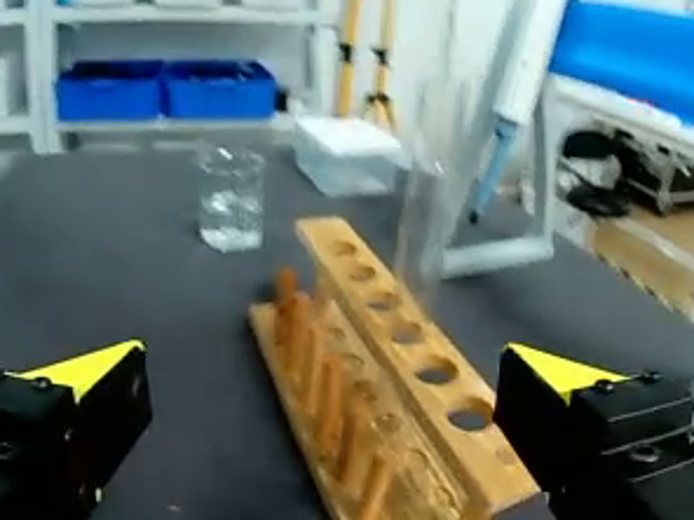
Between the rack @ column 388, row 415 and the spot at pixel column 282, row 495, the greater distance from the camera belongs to the rack @ column 388, row 415.
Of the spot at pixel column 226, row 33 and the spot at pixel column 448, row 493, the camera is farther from the spot at pixel column 226, row 33.
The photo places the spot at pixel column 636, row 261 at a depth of 2.3 m.
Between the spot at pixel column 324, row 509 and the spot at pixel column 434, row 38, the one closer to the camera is the spot at pixel column 324, row 509.
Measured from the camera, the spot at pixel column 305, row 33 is 2.2 m away.
